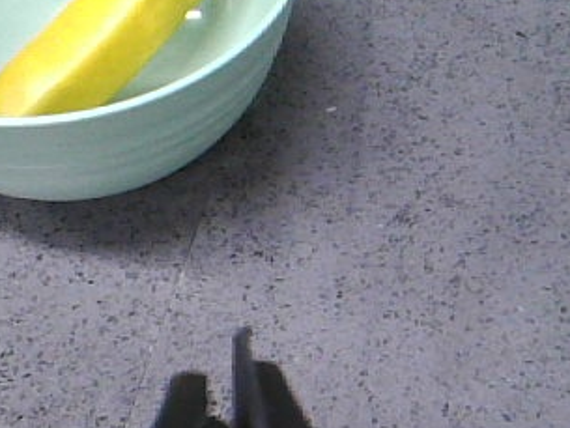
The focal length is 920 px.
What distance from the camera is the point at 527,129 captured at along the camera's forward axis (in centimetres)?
42.5

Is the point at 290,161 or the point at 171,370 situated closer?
the point at 171,370

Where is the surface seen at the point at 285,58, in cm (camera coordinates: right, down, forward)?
(0.0, -7.6, 45.2)

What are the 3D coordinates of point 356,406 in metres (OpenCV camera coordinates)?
(0.025, 0.070, 0.340)

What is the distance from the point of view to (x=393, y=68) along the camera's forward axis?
449 millimetres

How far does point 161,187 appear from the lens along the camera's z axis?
0.400 m

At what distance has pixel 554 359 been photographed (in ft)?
1.160

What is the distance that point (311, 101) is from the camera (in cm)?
43.4

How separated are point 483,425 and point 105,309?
5.81 inches

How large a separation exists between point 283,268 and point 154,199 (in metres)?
0.066

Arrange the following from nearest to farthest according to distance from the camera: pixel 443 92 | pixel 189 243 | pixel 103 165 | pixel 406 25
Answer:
pixel 103 165 < pixel 189 243 < pixel 443 92 < pixel 406 25

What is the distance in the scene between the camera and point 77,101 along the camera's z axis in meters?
0.381

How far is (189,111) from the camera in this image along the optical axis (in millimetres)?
319

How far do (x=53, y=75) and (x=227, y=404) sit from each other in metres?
0.298

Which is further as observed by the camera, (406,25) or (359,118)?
(406,25)

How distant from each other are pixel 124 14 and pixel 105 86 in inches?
1.25

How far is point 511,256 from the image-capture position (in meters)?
0.382

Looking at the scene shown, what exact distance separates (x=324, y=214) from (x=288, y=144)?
4.2cm

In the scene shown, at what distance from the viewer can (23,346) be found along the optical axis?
350 millimetres

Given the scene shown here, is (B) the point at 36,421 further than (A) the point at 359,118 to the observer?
No

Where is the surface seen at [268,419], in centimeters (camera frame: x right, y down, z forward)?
(-0.2, 2.2, 9.8)

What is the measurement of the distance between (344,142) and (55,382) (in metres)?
0.166

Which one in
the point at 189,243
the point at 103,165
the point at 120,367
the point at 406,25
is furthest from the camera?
the point at 406,25
